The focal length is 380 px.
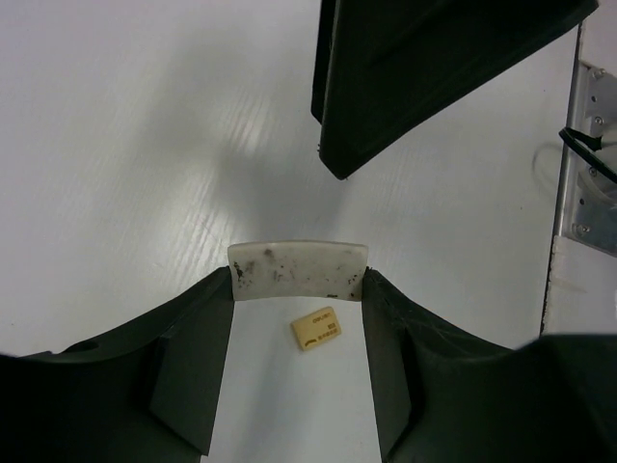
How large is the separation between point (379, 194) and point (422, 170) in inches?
1.98

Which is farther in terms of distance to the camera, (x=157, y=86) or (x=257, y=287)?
(x=157, y=86)

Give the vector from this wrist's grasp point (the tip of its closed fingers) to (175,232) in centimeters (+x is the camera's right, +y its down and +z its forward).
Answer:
(-9.1, -1.8, 12.1)

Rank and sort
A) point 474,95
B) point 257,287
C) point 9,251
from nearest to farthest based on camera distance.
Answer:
point 257,287, point 9,251, point 474,95

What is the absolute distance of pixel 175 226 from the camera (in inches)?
10.68

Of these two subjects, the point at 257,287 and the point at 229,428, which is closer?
the point at 257,287

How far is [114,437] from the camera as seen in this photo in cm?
6.4

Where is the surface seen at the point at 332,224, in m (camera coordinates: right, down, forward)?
(0.016, -0.006, 0.305)

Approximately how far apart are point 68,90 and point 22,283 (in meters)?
0.137

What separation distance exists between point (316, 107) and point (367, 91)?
0.071 m

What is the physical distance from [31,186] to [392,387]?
0.270m

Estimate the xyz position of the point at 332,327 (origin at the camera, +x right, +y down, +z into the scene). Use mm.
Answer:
(15, 71, 279)

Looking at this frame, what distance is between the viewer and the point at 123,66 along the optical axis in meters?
0.279

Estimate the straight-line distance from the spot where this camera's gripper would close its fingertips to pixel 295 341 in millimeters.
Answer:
147

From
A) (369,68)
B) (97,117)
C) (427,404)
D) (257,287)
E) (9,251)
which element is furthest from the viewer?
(97,117)

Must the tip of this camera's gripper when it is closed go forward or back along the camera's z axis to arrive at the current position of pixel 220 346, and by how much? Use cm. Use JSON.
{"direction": "back", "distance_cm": 2.2}

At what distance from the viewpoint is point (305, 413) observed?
0.275 meters

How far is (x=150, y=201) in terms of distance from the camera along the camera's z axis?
26.9 centimetres

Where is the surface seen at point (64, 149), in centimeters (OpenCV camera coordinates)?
(-17.2, -5.7, 25.9)

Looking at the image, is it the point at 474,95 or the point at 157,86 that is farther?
the point at 474,95

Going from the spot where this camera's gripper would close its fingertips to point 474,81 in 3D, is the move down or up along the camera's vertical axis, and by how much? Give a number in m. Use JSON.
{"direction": "up", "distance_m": 0.060}

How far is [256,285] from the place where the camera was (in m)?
0.142

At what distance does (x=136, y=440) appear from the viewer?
7.1cm

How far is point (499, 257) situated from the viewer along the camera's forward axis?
344 millimetres

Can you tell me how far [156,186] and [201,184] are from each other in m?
0.031

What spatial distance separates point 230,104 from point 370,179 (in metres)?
0.129

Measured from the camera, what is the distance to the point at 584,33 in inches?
16.56
